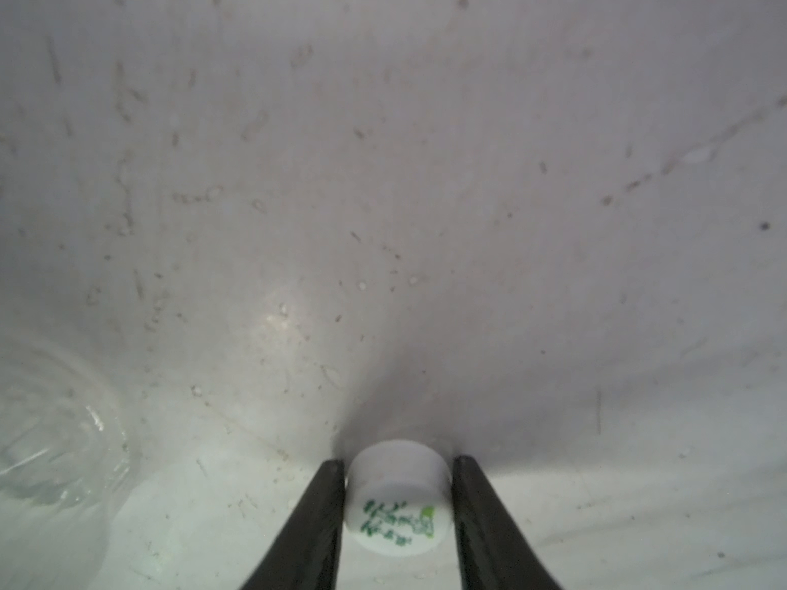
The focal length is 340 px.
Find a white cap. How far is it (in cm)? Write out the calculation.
Position in the image: (399, 478)
Edge pixels: (346, 498), (450, 498)
Span in the image = 450 - 346 = 104 px
Physical span ≈ 2.7 cm
Distance = focal length · physical span / span in the image = 340 · 2.7 / 104 = 8.8 cm
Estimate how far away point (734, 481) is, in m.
0.100
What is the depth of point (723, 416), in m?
0.091
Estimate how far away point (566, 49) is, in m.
0.060
